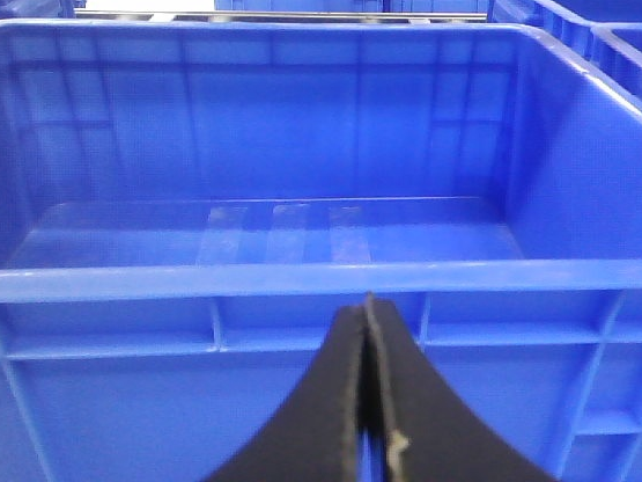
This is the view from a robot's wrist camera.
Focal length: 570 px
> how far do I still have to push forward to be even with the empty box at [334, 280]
7 centimeters
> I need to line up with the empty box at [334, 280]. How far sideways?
1 centimeter to the left
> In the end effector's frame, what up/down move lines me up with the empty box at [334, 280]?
down 2 centimeters
